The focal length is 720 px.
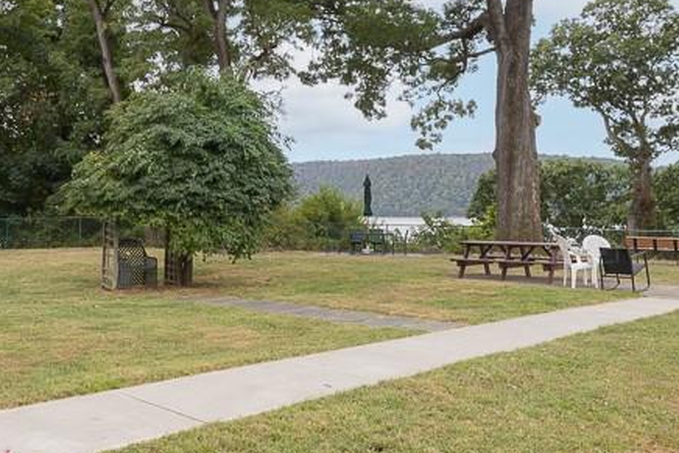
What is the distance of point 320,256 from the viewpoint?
2156 cm

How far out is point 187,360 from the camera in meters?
6.71

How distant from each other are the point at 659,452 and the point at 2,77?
86.3 feet

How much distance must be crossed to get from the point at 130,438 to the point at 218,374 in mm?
1695

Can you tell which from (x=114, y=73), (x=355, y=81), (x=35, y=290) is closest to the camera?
(x=35, y=290)

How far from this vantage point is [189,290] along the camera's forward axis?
1273cm

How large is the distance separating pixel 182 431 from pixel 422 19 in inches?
642

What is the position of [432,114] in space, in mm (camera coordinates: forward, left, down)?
(21093, -2786, -3380)

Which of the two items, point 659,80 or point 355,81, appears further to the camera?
point 659,80

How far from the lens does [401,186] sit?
119 ft

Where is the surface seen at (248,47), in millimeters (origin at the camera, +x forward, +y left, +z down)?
(24665, 3116, -6253)

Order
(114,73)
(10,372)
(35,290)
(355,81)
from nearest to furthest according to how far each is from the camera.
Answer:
(10,372) < (35,290) < (355,81) < (114,73)

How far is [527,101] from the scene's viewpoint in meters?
16.5

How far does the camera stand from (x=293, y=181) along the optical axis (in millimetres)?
13285

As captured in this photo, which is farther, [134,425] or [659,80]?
[659,80]

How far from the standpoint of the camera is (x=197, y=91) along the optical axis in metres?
13.1

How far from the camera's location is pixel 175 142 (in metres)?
12.3

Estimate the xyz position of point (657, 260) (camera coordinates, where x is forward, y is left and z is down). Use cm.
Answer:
(2024, -913, 94)

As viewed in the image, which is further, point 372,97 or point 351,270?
point 372,97

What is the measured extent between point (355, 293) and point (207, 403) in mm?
6860

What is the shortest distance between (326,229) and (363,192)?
5.87ft

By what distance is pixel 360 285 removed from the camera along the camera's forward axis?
13.1 meters

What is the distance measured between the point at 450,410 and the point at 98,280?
414 inches
